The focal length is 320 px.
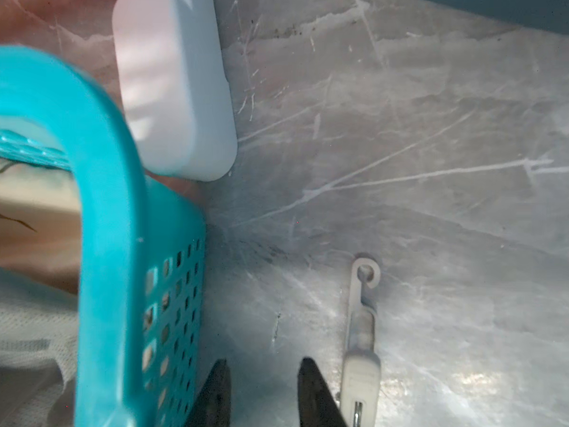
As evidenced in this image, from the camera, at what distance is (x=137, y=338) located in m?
0.070

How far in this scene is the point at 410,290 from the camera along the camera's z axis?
0.488ft

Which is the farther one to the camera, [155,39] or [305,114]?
[305,114]

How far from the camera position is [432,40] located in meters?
0.140

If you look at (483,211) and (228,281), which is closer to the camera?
(483,211)

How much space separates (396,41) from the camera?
143 millimetres

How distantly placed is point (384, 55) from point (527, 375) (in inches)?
5.49

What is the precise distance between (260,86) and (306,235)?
7.4 centimetres

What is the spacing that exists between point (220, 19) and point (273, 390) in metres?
0.181

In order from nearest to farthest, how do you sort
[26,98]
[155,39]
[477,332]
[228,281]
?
[26,98] < [155,39] < [477,332] < [228,281]

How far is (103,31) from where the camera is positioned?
0.586 feet

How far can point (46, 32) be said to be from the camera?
0.189 meters

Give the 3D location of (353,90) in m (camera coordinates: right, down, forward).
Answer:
(0.032, -0.054, 0.149)

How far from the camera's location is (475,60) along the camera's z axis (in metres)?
0.137

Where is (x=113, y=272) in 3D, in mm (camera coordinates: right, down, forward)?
(-37, 12, 68)

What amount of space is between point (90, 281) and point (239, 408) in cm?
13.2

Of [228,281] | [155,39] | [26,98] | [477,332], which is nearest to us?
[26,98]

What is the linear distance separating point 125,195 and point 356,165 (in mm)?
108

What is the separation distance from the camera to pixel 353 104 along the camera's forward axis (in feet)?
0.489

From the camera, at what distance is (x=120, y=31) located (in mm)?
126

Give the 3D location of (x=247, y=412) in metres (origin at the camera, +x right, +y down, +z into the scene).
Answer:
(-0.020, 0.096, 0.171)
